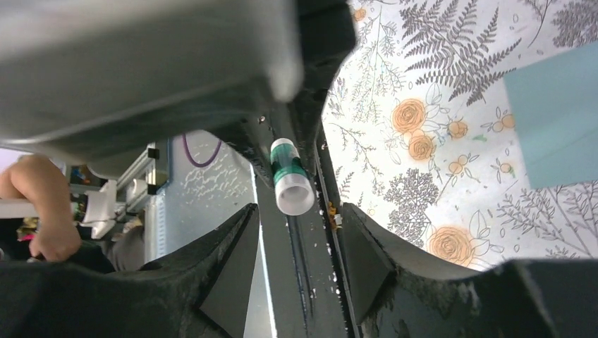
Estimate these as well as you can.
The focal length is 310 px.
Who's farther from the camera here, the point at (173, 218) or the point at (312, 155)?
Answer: point at (173, 218)
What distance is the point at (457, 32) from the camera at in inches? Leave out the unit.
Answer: 12.5
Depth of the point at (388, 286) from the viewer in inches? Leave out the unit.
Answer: 2.8
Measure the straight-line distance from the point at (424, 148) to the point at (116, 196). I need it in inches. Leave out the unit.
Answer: 37.8
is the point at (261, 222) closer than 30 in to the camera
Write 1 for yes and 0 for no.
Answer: 1
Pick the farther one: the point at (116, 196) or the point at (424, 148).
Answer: point at (116, 196)
